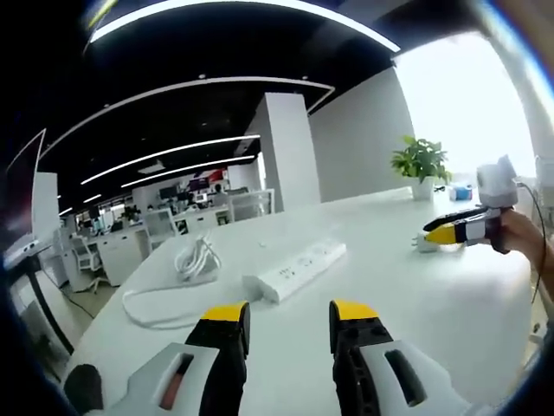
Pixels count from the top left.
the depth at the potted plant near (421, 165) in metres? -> 0.72
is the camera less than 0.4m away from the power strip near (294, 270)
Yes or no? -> yes
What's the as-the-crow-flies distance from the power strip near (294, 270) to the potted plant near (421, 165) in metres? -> 0.88
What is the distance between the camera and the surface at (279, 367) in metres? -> 0.13
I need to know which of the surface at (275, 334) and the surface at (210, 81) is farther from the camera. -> surface at (210, 81)
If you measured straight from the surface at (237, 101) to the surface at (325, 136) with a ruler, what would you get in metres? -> 1.99
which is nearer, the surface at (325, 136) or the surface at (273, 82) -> surface at (273, 82)
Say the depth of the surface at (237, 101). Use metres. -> 3.22
